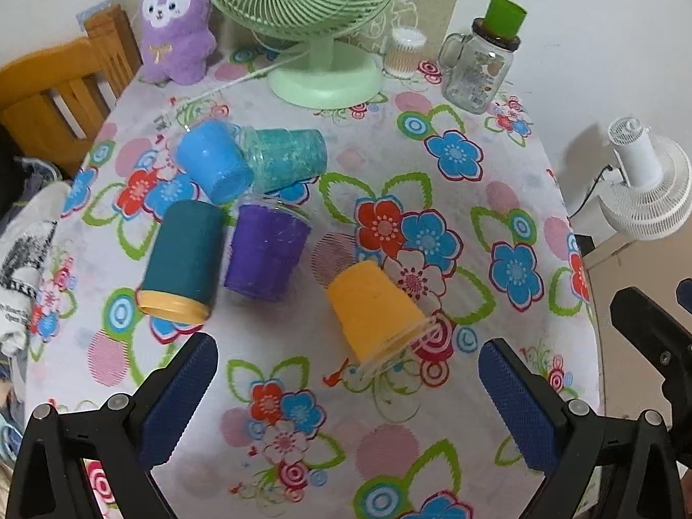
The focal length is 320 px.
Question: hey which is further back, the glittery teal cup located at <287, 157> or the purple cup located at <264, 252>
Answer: The glittery teal cup

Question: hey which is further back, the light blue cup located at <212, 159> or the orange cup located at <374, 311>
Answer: The light blue cup

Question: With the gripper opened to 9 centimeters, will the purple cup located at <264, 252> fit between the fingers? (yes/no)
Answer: Yes

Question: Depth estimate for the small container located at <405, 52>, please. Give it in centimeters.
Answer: ~40.7 centimeters

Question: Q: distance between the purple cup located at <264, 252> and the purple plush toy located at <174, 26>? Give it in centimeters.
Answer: ~37.4 centimeters

